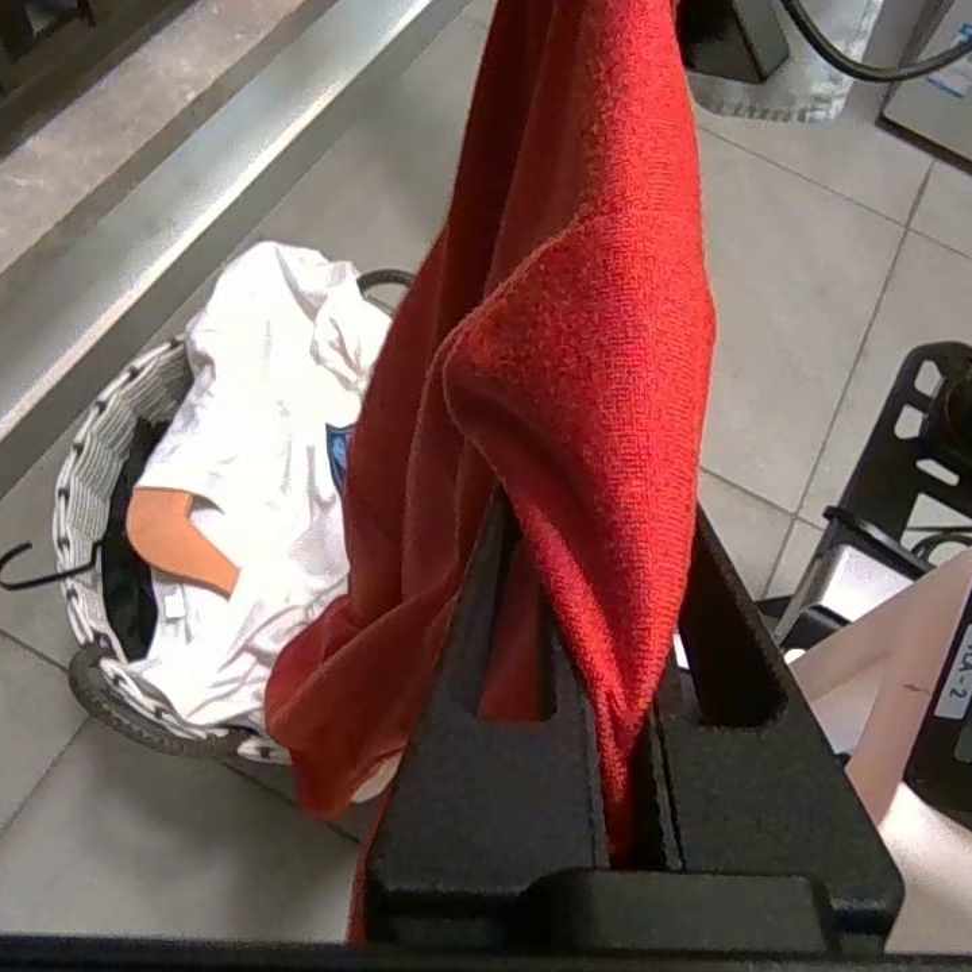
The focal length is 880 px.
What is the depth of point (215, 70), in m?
0.975
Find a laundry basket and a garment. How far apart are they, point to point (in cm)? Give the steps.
Laundry basket: at (145, 393), depth ≈ 74.2 cm
Garment: at (288, 328), depth ≈ 74.4 cm
Gap across the image ≈ 13.3 cm
Depth gap = 74.4 − 74.2 = 0.2 cm
Total distance = √(gap across the image² + depth gap²) = √(13.3² + 0.2²) = 13.3 cm
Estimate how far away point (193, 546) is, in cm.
68.6
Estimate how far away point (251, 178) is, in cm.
116.4
